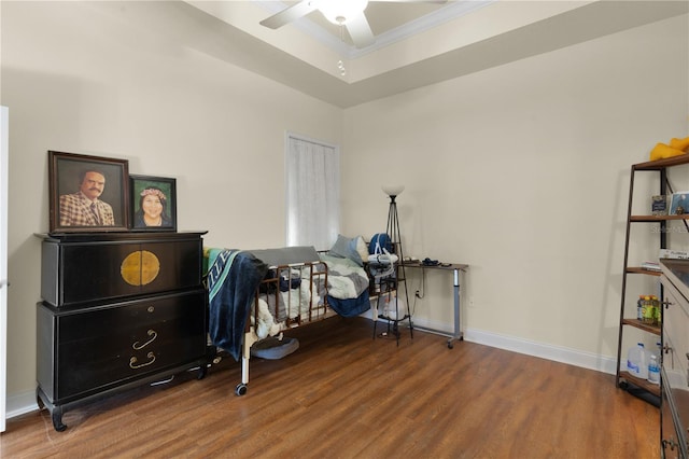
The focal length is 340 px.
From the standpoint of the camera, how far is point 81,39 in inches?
92.7

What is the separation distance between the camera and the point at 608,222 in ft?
9.02

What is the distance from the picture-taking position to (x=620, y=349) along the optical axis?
8.11 ft

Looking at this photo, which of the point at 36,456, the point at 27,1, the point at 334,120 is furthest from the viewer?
the point at 334,120

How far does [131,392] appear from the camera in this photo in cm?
236

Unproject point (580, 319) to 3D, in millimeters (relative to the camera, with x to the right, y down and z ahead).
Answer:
(1987, 756, 2879)

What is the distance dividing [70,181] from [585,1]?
12.2 feet

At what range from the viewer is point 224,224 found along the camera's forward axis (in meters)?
3.20

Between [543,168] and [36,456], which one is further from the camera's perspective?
[543,168]

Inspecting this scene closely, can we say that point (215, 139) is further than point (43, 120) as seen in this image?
Yes

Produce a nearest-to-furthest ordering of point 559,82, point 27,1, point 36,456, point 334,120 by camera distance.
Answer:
1. point 36,456
2. point 27,1
3. point 559,82
4. point 334,120

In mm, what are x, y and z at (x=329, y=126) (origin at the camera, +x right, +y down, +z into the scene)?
(-185, -1307, 4352)

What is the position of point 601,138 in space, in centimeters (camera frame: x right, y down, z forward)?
(208, -74, 278)

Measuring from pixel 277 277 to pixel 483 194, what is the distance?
7.11ft

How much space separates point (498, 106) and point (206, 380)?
3.50 m

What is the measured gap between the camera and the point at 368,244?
3877 mm

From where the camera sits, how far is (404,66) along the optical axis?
332cm

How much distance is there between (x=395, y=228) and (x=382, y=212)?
11.0 inches

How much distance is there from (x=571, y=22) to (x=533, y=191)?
1.32 metres

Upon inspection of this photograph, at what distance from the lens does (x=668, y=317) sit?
4.61 ft

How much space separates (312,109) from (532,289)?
305 cm

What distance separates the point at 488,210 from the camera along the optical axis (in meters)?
3.36

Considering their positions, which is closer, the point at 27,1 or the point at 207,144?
the point at 27,1
